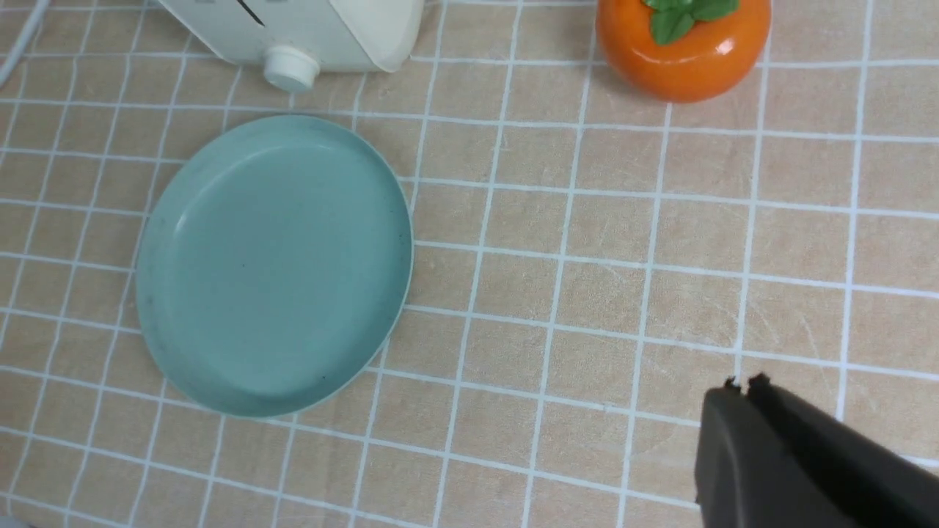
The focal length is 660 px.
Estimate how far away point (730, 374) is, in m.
0.34
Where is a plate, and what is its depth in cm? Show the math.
Pixel: (271, 265)
Edges: (180, 391), (366, 143)
Apparent size = √((366 - 180)² + (391 - 143)²) = 310 px
Actual size ≈ 18.9 cm
Depth = focal length × actual size / apparent size = 660 × 18.9 / 310 = 40.2 cm
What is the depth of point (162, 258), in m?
0.44
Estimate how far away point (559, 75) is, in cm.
40.5
